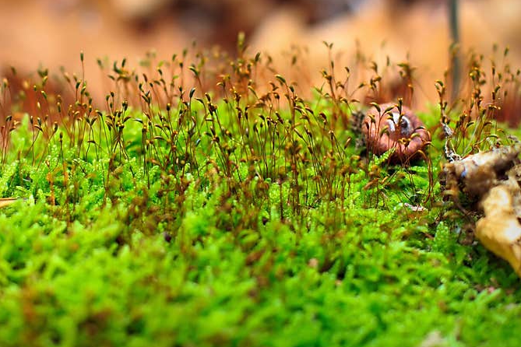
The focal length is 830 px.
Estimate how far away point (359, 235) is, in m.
0.161
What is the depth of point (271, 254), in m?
0.156
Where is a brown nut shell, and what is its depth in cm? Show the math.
Location: (394, 132)
Endpoints: (364, 119), (424, 146)
Span in the image = sqrt((424 - 364)^2 + (146 - 119)^2) = 66 px
Real span ≈ 1.5 cm
Depth = focal length * real span / span in the image = 830 * 1.5 / 66 = 18.9 cm
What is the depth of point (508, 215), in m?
0.155
